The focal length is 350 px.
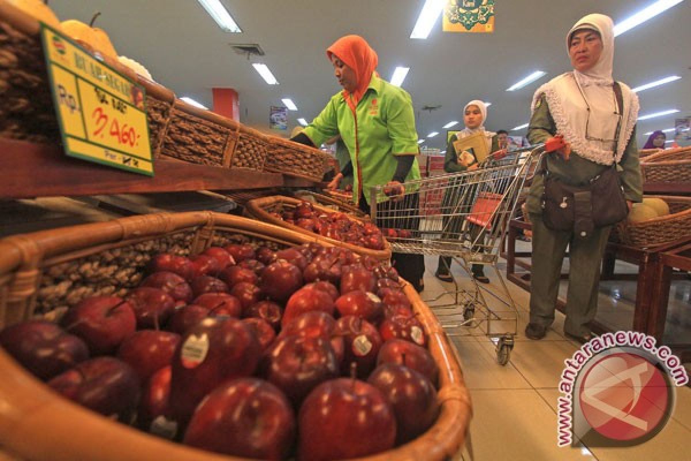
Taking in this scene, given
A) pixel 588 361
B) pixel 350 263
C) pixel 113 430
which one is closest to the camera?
pixel 113 430

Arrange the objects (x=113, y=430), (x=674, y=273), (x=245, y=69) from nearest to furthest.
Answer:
(x=113, y=430), (x=674, y=273), (x=245, y=69)

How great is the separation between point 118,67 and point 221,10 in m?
6.06

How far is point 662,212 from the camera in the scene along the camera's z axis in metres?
2.29

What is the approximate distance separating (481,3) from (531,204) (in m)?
2.37

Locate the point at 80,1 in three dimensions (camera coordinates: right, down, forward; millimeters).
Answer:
(-4254, -3680, 5652)

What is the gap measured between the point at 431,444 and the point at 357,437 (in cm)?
9

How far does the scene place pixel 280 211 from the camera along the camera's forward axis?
2.05 metres

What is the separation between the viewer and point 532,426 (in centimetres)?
148

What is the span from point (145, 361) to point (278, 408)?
259 millimetres

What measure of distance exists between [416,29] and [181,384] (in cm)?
690

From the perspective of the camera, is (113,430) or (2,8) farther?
(2,8)

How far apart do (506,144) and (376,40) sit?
3838 mm

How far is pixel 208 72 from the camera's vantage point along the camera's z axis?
9.05 m

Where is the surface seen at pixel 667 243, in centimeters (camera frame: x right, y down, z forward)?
(180, 7, 197)

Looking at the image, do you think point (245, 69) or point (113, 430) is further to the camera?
point (245, 69)

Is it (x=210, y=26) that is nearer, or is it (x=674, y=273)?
(x=674, y=273)

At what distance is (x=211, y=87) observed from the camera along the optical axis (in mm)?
10555

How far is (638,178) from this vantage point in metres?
2.10

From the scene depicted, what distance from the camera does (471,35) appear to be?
6301 mm

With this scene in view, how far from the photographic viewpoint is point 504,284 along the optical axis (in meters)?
1.93

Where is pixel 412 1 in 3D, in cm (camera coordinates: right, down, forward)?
(97, -334, 514)

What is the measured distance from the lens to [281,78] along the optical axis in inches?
366
